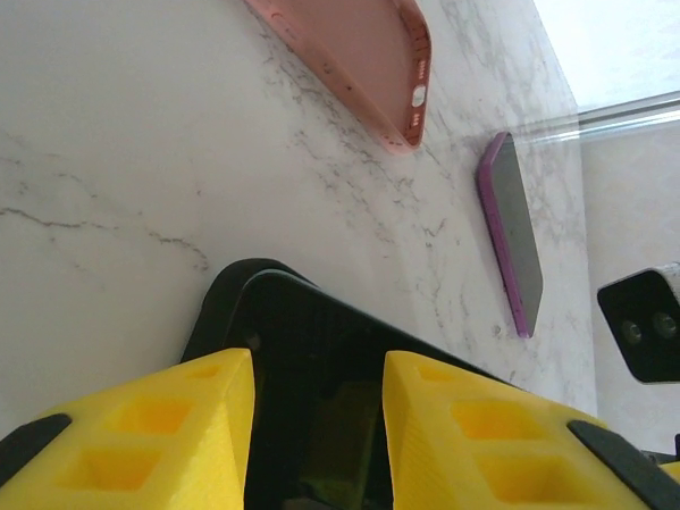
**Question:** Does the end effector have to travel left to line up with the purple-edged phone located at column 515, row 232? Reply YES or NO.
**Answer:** NO

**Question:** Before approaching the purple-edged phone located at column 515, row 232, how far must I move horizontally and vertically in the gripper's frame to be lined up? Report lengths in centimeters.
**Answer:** right: 13.8 cm, down: 8.0 cm

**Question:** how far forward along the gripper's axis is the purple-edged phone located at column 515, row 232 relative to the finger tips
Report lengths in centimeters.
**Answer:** 20.9 cm

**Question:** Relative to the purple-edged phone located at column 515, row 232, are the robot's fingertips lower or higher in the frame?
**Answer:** lower

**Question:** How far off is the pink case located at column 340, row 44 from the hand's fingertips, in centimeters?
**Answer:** 12.5 cm

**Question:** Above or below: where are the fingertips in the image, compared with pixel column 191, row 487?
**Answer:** above

